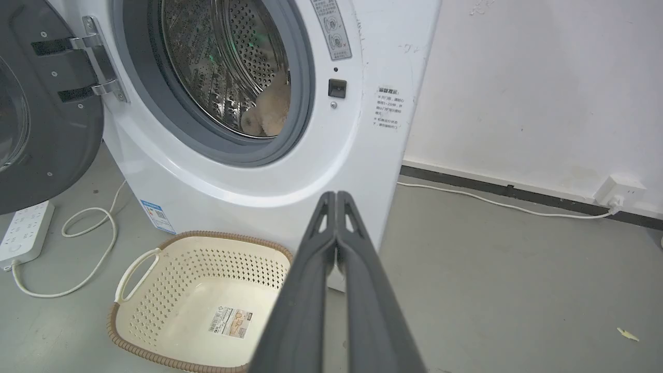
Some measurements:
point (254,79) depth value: 686 millimeters
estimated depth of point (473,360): 503 millimeters
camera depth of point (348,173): 365 millimeters
